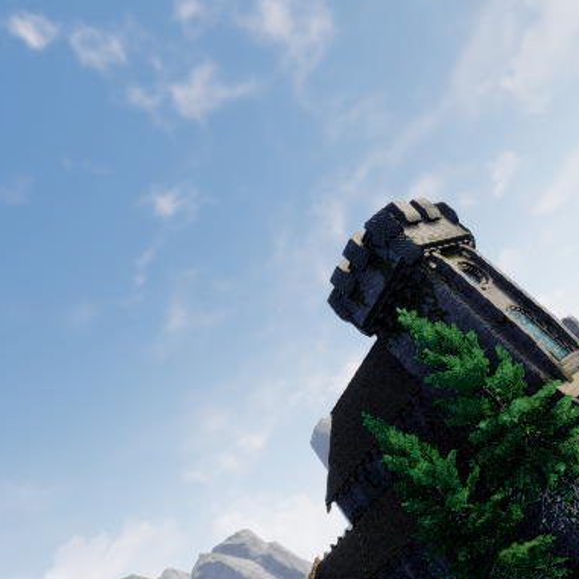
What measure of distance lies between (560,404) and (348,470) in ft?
67.5

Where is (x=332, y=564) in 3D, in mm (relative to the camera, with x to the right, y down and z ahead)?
(3513, 21529, 36182)

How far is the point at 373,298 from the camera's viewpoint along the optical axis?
2992 cm

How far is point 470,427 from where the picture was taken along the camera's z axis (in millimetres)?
24349

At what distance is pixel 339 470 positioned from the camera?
3658 cm

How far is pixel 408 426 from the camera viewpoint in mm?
30432

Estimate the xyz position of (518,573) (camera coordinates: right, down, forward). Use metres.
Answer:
(10.20, 12.52, 19.97)

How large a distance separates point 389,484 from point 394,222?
698 inches

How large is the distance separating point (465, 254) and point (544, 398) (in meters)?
13.3

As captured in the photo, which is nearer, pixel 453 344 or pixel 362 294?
pixel 453 344

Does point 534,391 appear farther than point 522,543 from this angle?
Yes

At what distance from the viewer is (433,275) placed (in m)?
27.2

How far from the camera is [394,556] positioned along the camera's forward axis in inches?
1147

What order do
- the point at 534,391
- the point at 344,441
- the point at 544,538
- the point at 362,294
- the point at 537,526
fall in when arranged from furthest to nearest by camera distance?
the point at 344,441, the point at 362,294, the point at 534,391, the point at 537,526, the point at 544,538

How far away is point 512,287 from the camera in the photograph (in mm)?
28083

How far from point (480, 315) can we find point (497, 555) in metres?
11.8

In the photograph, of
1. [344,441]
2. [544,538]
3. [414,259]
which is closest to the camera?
[544,538]

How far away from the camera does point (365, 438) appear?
33686 millimetres

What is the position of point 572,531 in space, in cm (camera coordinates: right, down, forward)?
(1260, 1070, 2011)

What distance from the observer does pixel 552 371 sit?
23.7m

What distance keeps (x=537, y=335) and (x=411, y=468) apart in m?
10.5

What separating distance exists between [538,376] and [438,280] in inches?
286

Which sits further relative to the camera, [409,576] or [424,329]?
[409,576]
